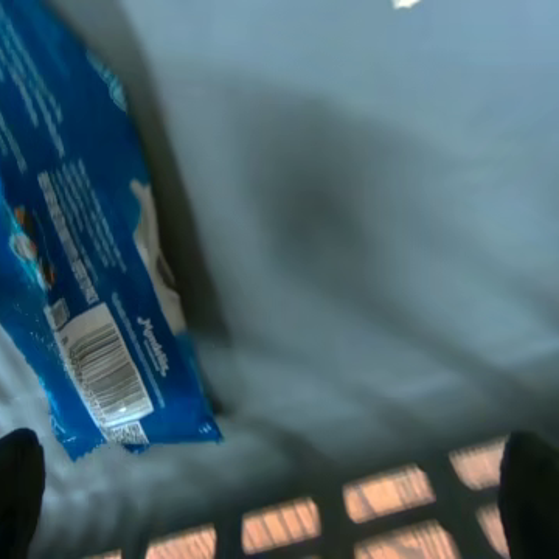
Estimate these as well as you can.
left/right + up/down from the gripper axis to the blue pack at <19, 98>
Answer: It's 57 mm to the left and 59 mm up.
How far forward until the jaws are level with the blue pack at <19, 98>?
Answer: Roughly 55 mm.
